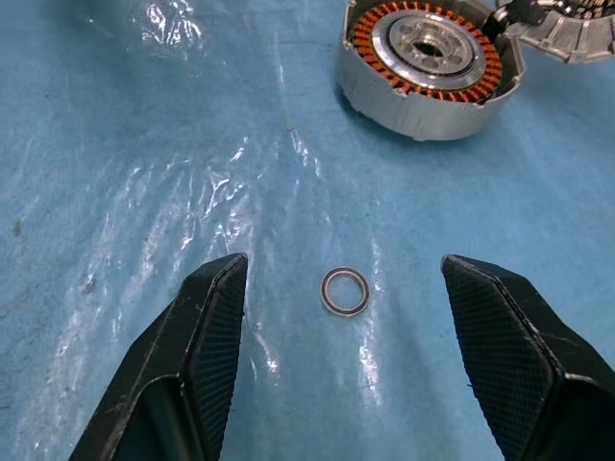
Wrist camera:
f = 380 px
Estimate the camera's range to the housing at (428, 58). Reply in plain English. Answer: Looks like 18.3 cm.
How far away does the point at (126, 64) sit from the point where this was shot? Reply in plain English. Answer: Roughly 19.9 cm.
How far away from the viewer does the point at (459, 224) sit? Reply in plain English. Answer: About 18.3 cm.
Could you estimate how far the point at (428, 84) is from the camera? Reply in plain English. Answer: I'd say 17.6 cm.
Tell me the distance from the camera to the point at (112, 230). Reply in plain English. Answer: The camera is 15.6 cm from the point at (112, 230).
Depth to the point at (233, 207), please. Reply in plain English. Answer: Depth: 16.9 cm.
